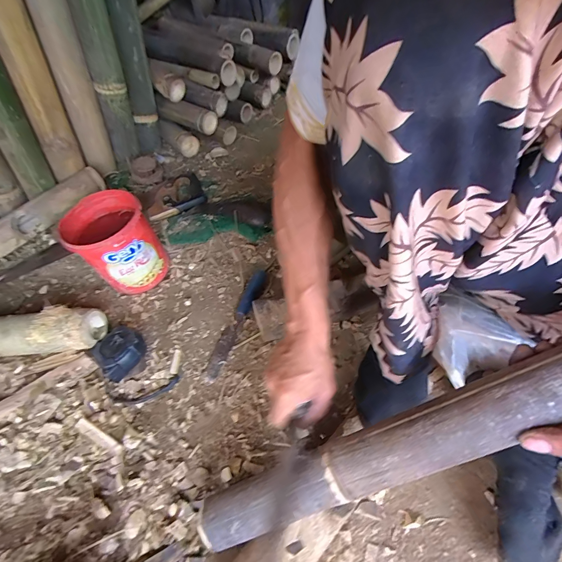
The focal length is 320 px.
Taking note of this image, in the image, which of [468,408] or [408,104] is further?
[468,408]

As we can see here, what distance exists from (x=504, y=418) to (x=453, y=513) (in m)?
0.230

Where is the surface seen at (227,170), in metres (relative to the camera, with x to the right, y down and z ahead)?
(-0.148, -0.307, 0.879)

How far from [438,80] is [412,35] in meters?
0.021

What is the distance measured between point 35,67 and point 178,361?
0.680m

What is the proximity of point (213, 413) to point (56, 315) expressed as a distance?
0.314 metres

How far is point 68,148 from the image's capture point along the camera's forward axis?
0.735m

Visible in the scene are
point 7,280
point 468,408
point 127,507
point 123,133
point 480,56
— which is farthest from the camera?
point 123,133

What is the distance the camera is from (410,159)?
16.9 cm

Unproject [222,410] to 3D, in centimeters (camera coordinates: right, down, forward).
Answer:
(-9.2, 20.3, 49.8)

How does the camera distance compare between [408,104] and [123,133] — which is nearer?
[408,104]

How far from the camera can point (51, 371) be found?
549 mm

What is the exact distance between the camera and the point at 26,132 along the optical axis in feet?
2.216

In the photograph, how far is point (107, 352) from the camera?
20.74 inches

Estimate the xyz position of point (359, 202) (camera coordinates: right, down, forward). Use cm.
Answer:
(5.5, -5.5, 22.3)

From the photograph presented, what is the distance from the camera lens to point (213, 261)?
2.242ft

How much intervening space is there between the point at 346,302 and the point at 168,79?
768 millimetres

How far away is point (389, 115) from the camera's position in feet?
0.502

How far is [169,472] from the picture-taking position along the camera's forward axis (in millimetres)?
451

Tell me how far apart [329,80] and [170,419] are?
0.498 meters

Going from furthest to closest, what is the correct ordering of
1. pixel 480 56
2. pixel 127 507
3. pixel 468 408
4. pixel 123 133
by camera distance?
pixel 123 133 > pixel 127 507 > pixel 468 408 > pixel 480 56

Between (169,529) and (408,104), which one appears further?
(169,529)

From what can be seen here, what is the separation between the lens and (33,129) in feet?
2.259
